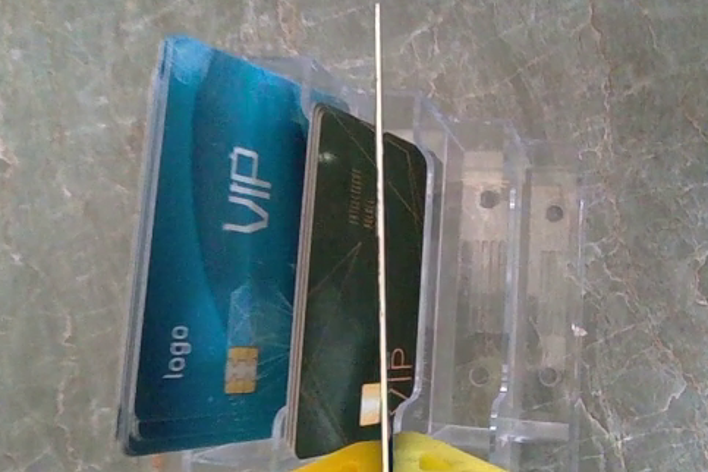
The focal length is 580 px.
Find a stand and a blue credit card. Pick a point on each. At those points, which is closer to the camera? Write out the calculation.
Stand: at (516, 267), depth ~ 22.1 cm
Blue credit card: at (216, 252), depth ~ 13.3 cm
Depths: 13.3 < 22.1
Answer: blue credit card
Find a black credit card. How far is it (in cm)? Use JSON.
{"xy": [340, 296], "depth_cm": 14.6}
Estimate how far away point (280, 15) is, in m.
0.253
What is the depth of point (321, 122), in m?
0.142
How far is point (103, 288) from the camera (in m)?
0.253
